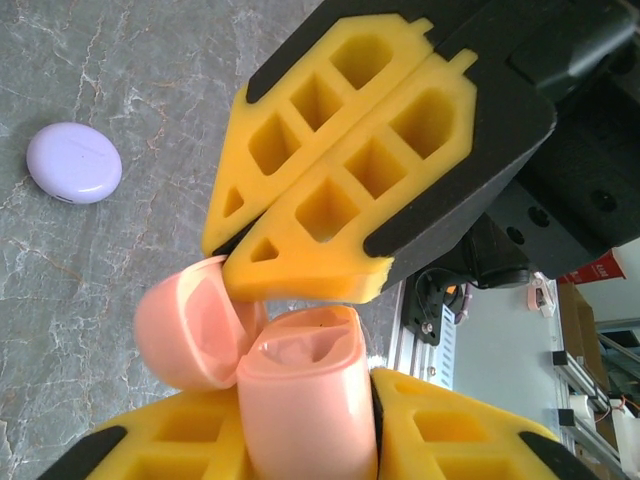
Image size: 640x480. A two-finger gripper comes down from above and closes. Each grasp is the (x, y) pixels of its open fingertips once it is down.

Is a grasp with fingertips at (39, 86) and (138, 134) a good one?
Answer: No

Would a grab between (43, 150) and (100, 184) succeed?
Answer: No

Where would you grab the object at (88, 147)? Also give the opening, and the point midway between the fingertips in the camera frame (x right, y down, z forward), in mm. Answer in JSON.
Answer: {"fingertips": [[8, 129], [127, 201]], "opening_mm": 72, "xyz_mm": [-148, -44, 238]}

